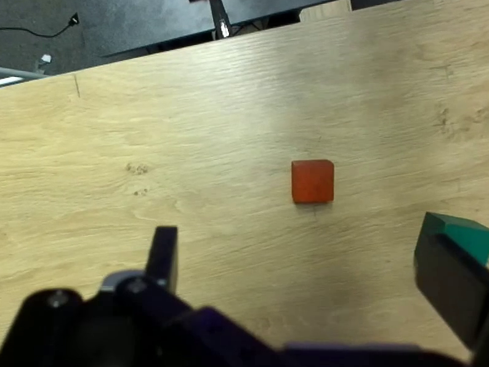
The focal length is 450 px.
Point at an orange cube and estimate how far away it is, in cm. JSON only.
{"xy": [312, 170], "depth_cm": 48.5}
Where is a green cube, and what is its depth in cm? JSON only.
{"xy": [468, 232], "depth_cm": 44.3}
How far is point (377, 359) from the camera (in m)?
0.094
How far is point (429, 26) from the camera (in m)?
0.455
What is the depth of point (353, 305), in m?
0.514
